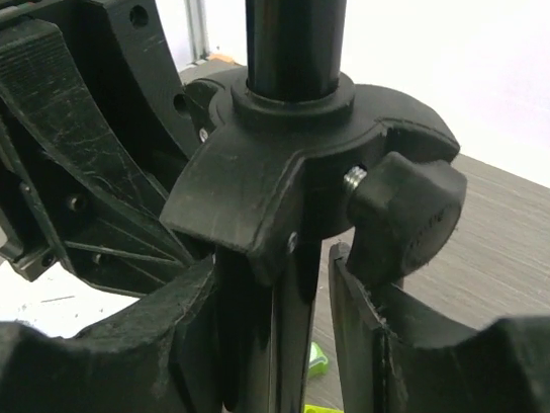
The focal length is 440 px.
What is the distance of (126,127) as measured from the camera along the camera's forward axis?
0.520 ft

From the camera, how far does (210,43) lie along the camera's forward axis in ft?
3.020

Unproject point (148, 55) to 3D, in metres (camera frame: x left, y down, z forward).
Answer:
(0.042, -0.051, 0.147)

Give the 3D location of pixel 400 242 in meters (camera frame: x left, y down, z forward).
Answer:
(-0.024, 0.007, 0.083)

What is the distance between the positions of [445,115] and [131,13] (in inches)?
23.19

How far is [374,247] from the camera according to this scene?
8.8cm

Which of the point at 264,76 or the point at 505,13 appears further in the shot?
the point at 505,13

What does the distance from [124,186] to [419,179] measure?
0.306 feet

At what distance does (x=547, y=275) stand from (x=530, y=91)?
24.2cm

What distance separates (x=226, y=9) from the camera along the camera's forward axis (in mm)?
846

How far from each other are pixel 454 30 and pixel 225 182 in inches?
23.40

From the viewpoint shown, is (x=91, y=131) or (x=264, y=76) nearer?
(x=264, y=76)

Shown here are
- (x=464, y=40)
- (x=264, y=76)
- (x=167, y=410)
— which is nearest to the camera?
(x=167, y=410)

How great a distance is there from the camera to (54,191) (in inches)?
5.79

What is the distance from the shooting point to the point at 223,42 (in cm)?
90.0

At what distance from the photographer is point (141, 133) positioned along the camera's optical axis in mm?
158

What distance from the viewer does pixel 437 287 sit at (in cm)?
44.8

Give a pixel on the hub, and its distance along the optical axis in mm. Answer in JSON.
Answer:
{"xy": [301, 167], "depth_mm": 90}
